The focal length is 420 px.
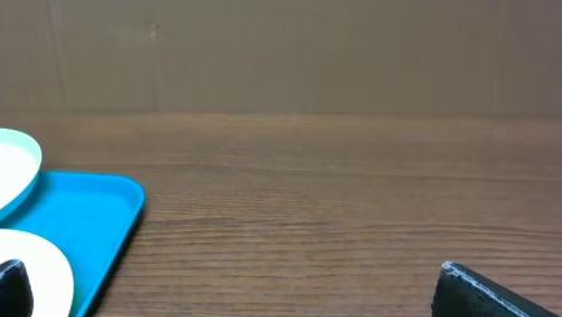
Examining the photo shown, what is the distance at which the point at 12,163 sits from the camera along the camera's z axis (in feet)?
1.446

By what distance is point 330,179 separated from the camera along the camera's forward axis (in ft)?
1.567

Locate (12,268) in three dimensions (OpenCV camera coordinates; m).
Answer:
(-0.057, 0.023, 0.084)

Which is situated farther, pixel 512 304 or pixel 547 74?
pixel 547 74

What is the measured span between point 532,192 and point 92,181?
1.505 feet

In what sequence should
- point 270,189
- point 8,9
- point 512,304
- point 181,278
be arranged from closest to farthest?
point 512,304, point 181,278, point 270,189, point 8,9

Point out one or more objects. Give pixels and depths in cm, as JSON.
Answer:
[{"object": "turquoise tray", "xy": [97, 224], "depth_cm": 38.6}]

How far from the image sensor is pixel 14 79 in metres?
0.604

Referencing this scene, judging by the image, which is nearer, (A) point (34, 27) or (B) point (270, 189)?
(B) point (270, 189)

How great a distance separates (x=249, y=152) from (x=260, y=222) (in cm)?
13.8

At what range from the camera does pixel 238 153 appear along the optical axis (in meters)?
0.521

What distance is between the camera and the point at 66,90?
61.4cm

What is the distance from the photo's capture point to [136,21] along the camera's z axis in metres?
0.569

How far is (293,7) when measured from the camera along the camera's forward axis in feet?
1.854

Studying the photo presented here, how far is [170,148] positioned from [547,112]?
21.05 inches

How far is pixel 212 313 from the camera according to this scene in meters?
0.311

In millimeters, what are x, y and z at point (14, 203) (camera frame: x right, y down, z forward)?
(-247, 43, 367)
